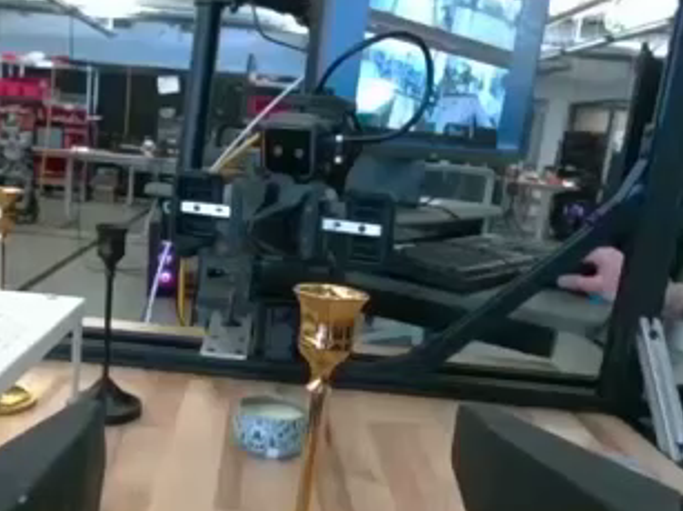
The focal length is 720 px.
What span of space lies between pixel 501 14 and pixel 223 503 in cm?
94.2

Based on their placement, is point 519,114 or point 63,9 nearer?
point 519,114

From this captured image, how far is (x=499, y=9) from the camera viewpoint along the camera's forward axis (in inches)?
46.29

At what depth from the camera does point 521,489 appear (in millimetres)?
91

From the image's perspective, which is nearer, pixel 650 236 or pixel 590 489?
pixel 590 489

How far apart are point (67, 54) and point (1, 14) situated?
46.7 centimetres

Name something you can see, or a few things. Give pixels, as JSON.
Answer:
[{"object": "tall gold candle stick holder", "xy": [299, 483]}]

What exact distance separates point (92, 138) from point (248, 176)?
404.9 centimetres

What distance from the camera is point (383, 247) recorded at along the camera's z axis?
627 millimetres

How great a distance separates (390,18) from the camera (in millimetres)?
969

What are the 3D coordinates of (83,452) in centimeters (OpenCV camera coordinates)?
(-3.3, 2.5, 8.7)

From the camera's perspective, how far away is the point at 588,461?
0.088 metres

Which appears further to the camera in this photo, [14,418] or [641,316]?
[641,316]

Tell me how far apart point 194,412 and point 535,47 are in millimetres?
920

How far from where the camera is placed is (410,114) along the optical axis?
1040 mm

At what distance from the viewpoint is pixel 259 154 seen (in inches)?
23.80

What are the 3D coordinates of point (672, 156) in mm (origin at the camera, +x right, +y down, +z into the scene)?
(321, -95, 780)

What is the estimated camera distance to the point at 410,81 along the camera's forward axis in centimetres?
102.4
